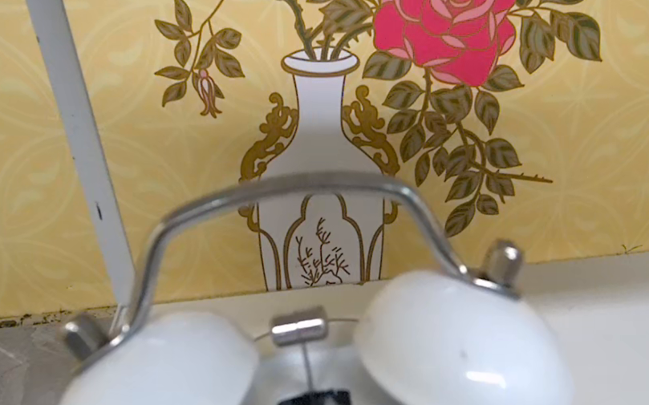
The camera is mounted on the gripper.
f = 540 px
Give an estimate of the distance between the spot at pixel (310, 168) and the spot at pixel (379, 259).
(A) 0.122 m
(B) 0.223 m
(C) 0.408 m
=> A
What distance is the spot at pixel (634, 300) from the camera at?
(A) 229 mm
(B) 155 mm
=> A
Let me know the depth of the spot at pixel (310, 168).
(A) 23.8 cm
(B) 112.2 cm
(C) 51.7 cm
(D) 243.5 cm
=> C
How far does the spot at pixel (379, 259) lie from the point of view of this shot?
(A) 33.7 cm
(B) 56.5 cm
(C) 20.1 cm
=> B
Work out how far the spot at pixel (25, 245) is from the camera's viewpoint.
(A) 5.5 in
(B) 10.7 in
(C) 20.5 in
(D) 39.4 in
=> C
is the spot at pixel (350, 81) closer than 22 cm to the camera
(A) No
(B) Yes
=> A
